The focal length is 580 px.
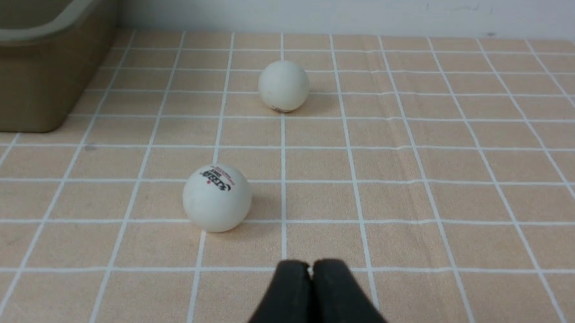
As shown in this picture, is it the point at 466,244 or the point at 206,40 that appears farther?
the point at 206,40

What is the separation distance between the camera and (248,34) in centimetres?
57.3

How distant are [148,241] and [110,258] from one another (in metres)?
0.02

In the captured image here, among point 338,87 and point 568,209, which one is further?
point 338,87

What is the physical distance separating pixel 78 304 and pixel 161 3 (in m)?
0.35

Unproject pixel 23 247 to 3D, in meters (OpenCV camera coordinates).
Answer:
(-0.150, 0.049, 0.334)

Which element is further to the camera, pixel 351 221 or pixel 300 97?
pixel 300 97

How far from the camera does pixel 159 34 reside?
568 mm

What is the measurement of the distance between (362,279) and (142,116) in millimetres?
223

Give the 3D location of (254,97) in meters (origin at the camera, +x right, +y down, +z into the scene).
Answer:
(-0.027, -0.053, 0.477)

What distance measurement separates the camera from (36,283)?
0.31 meters

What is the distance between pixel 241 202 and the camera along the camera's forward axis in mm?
328

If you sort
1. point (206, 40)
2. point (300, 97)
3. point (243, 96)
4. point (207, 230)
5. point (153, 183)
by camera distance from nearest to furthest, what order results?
point (207, 230), point (153, 183), point (300, 97), point (243, 96), point (206, 40)

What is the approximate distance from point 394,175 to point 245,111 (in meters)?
0.13

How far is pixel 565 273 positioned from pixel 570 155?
0.408ft

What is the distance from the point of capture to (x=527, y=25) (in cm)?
57.3

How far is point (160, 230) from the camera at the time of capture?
0.35 m

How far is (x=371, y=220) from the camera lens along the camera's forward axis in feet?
1.18

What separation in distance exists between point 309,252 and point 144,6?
346mm

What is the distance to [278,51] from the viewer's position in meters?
0.55

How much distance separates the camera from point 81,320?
0.966 ft

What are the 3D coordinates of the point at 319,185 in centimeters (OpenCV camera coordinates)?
(2.1, 1.6, 38.5)

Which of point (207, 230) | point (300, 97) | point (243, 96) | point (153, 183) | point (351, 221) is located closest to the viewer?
point (207, 230)
